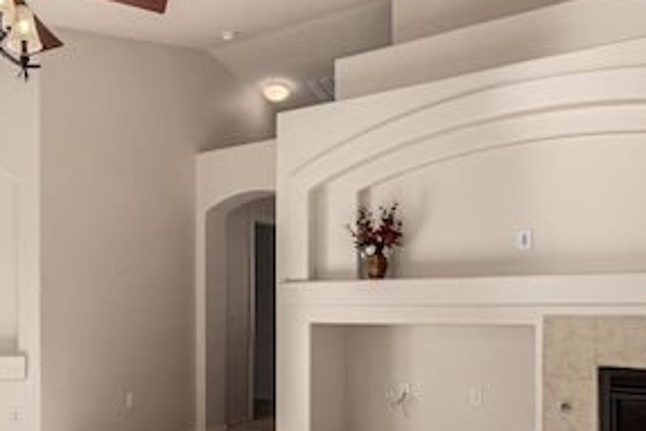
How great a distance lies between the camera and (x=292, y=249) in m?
5.46

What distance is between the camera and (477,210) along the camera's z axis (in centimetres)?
505

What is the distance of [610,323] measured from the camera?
4.39 metres

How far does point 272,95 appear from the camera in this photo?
7.19 m

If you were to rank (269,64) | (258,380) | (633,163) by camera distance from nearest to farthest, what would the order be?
1. (633,163)
2. (269,64)
3. (258,380)

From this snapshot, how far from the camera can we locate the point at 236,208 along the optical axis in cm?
744

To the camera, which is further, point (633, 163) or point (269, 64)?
point (269, 64)

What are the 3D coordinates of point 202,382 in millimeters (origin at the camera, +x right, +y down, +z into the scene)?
(-1158, 1613, 6458)

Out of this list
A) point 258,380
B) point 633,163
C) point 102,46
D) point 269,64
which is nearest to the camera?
point 633,163

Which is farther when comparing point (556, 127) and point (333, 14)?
point (333, 14)

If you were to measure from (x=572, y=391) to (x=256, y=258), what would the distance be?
4398mm

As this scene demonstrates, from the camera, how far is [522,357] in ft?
16.8

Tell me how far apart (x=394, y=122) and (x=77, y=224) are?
8.33ft

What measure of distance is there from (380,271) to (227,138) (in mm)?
2787

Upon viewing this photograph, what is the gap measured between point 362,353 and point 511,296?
149 centimetres

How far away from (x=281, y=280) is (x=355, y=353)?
89cm

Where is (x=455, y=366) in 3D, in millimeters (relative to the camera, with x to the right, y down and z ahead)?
(941, 1136, 5332)

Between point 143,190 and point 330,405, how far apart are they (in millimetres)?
2476

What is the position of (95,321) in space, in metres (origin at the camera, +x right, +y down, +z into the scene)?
(-1.87, 0.87, 5.44)

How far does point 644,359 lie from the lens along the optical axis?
4.30m

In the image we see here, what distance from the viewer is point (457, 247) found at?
16.7 ft

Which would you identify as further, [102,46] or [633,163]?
[102,46]

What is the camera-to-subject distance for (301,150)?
18.2 feet
